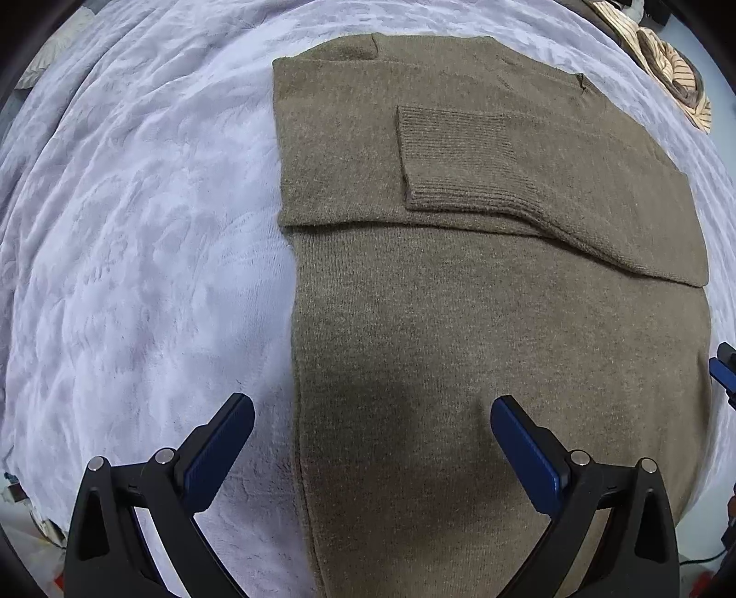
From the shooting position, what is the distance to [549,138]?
150 mm

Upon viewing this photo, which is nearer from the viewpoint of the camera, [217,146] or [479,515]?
[479,515]

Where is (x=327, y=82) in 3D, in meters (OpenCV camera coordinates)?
(-0.029, -0.160, 0.149)

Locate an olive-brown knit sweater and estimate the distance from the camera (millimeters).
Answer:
(483, 322), 136 millimeters

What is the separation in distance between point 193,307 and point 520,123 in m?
0.246

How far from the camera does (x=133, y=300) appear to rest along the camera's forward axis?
0.455 feet

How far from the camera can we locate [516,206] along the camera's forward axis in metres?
0.134

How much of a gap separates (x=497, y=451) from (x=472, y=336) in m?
0.064

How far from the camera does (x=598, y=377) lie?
128 mm

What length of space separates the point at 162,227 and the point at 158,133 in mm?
102

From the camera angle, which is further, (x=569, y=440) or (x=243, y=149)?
(x=243, y=149)

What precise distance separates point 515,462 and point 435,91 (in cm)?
21.5

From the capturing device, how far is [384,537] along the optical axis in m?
0.116

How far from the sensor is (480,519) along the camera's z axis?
0.119m

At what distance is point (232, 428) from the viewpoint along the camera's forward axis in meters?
0.088

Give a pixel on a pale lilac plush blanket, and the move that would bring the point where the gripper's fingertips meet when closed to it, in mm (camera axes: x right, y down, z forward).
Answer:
(137,253), offset (-157, -75, 12)

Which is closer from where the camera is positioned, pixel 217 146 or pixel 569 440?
pixel 569 440

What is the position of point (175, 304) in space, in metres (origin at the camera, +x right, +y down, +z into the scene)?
(-0.115, -0.005, 0.140)

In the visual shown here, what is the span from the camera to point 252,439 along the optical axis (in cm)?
13.1

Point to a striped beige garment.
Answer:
(666, 69)
